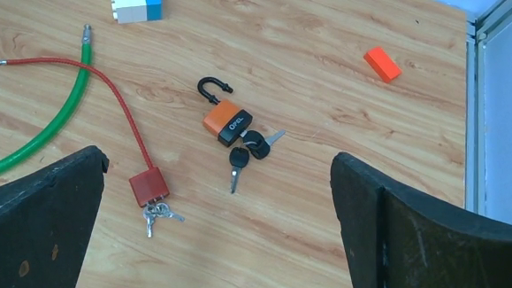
State whether the thin metal key near (239, 153) appears left or right of the gripper.
Answer:
Right
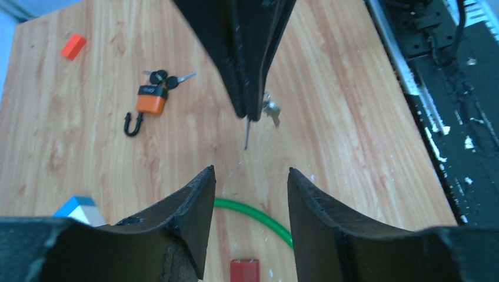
State whether the blue-and-white block near (78, 208) appears left or right of the gripper.
Answer:
Left
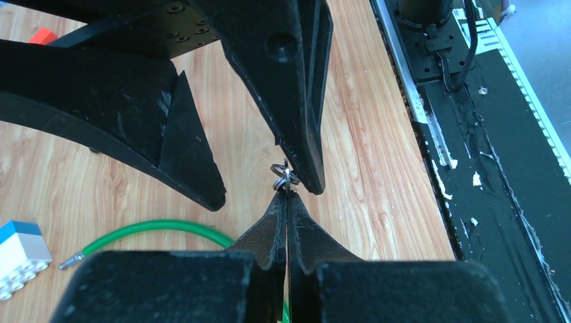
State whether the glossy green hose near (200, 230) appears left or right of the gripper.
Answer:
Left
